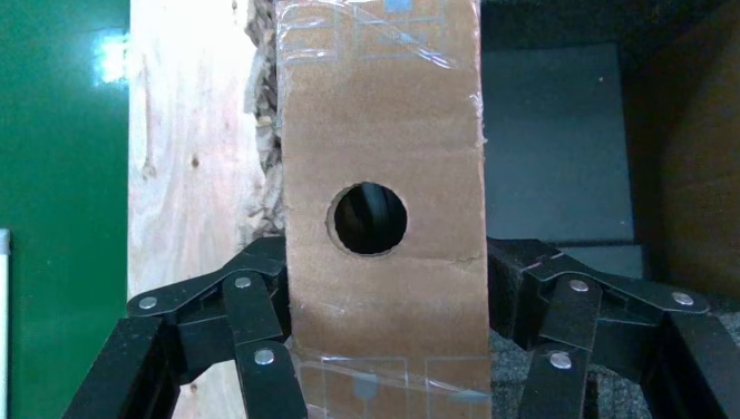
Question: What distance separates the surface at column 461, row 40 from the box at column 381, row 101? Use centimetres. Just the number.
Answer: 2.6

Question: Quick sanity check: the box at column 381, row 101 more than 20 centimetres out from the camera? True or false?
Answer: false

Question: I'm wondering how far the surface at column 474, row 64 is from the surface at column 419, row 179. Use centimetres. Just the number.
Answer: 3.3

Question: What's the spatial distance between the surface at column 427, row 253 and the surface at column 396, row 97? Use centimetres. Just the number.
Answer: 4.1

Question: In the actual world, the surface at column 304, row 130 is how far from the surface at column 449, row 356? Use centimetres. Just the number.
Answer: 7.1

Question: From this vantage point, how far off is the surface at column 304, row 130? Use centimetres. Just the number.
Answer: 12.7

